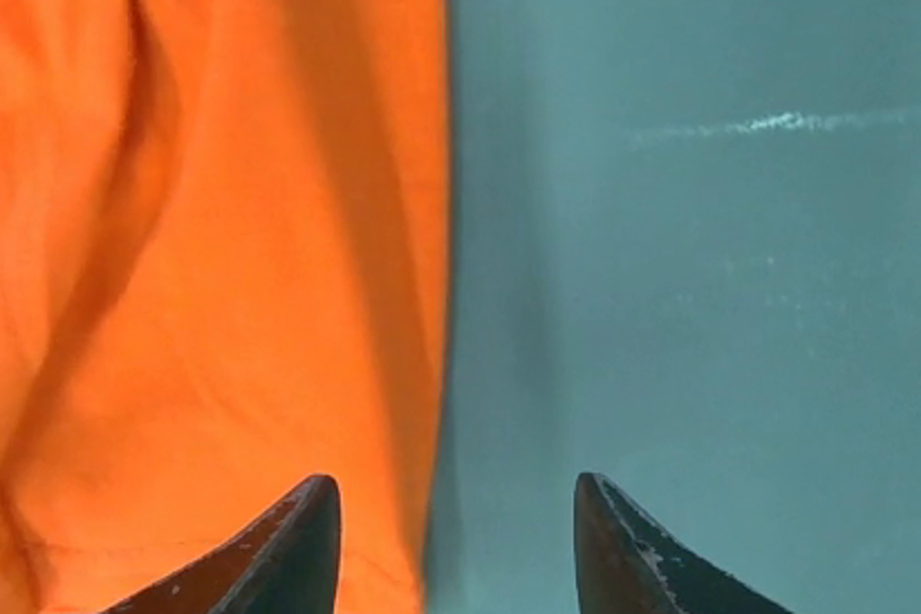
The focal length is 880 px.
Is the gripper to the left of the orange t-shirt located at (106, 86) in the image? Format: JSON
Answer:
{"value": false}
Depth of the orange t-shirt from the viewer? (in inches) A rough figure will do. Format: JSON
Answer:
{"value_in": 7}
